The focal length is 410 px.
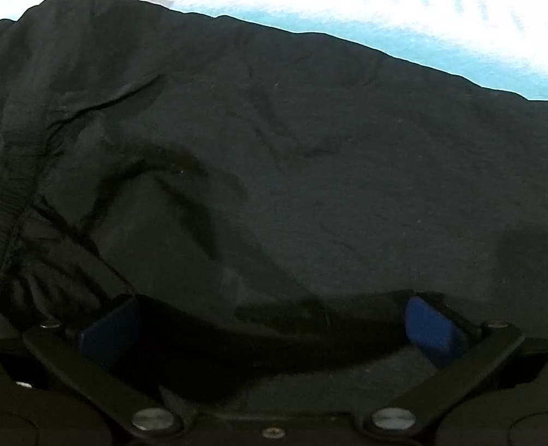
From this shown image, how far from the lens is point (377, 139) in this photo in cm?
14.7

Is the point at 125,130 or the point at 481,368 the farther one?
the point at 125,130

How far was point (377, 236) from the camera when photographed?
13.4cm

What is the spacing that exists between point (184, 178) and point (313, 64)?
0.268 feet

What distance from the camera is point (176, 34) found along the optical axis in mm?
185

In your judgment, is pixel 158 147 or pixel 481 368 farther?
pixel 158 147

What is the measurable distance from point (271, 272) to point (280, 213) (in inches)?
0.81

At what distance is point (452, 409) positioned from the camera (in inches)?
2.38

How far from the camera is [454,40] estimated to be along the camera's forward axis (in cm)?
19.5

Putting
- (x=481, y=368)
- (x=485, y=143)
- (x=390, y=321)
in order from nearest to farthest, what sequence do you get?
(x=481, y=368) < (x=390, y=321) < (x=485, y=143)

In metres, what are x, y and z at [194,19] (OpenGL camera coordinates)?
(-0.041, 0.103, -0.188)

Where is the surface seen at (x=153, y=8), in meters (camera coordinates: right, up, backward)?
(-0.064, 0.113, -0.190)

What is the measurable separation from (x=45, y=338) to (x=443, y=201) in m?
0.130

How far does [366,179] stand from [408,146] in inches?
0.89

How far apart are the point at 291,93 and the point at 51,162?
0.103 m

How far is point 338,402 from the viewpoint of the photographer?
120mm

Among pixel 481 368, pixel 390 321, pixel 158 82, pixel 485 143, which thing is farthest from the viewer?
pixel 158 82

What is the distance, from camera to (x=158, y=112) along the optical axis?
0.153 meters

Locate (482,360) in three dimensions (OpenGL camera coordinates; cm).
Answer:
(4.2, -2.8, -7.1)

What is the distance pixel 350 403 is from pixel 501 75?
0.597 ft

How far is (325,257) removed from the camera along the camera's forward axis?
0.132 m

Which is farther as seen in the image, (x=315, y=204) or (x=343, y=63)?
(x=343, y=63)

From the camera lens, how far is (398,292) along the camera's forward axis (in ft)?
0.419
